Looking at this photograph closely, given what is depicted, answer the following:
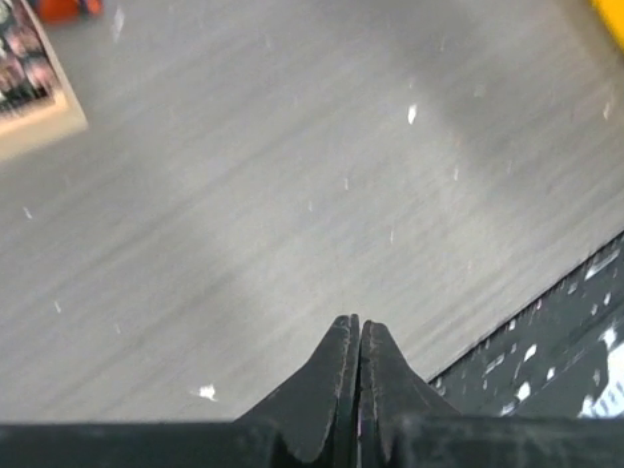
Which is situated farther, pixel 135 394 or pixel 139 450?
pixel 135 394

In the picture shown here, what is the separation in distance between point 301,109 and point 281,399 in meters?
0.404

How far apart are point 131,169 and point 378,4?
0.242m

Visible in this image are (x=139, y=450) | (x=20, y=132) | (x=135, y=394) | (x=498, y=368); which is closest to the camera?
(x=139, y=450)

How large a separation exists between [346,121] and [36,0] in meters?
0.242

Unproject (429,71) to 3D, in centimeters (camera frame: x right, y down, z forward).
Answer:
(10.0, -13.8, 48.7)

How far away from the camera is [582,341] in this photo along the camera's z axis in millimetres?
487

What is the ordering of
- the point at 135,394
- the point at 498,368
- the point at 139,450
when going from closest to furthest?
the point at 139,450, the point at 135,394, the point at 498,368

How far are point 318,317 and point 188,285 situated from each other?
105mm

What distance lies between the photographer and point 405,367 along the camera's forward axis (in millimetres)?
102

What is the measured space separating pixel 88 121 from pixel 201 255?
0.132m

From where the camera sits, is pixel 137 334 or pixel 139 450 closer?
pixel 139 450

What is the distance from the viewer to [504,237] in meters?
0.486

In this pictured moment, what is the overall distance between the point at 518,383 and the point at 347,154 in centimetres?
24.5

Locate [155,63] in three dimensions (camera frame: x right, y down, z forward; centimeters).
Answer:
(-12.0, -13.2, 46.3)

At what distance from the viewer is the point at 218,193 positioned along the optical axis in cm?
46.3

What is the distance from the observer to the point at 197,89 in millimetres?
465

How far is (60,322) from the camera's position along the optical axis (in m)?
0.445

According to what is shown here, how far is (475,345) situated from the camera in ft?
1.574

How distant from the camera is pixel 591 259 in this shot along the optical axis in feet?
1.626

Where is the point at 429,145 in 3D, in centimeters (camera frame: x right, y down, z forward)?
(10.0, -7.5, 48.3)

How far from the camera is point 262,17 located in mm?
473

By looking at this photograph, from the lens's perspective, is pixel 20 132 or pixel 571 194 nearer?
pixel 20 132
